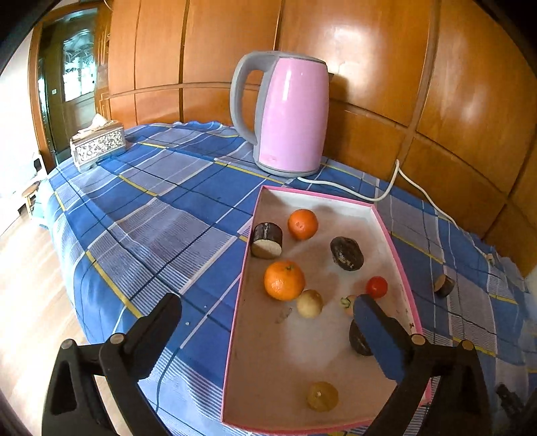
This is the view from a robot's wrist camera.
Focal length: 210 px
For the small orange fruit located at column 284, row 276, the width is 3.8 cm.
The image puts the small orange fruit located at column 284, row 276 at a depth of 18.4 cm.
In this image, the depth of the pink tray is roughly 16.0 cm.
